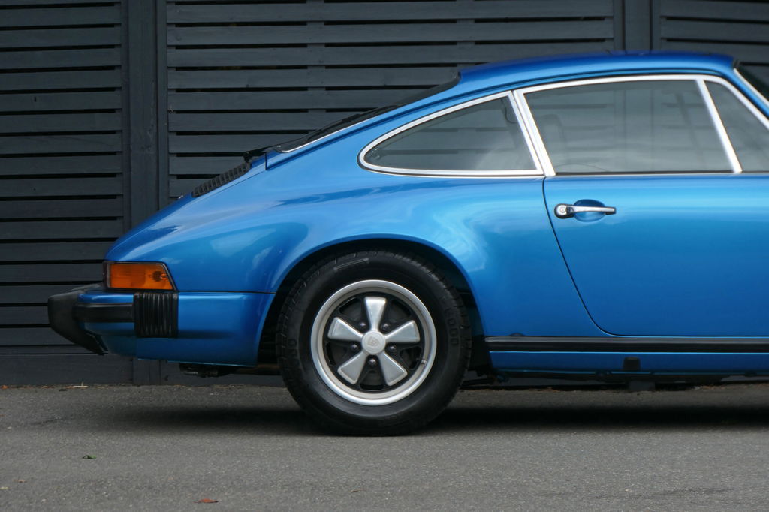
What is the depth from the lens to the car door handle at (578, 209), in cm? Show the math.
Edge pixels: (554, 211), (616, 211)
Real size across the view ≈ 20.4 cm
Apparent size = 616 − 554 = 62 px
Focal length ≈ 3660 px
Depth = focal length × real size / apparent size = 3660 × 20.4 / 62 = 1204.3 cm
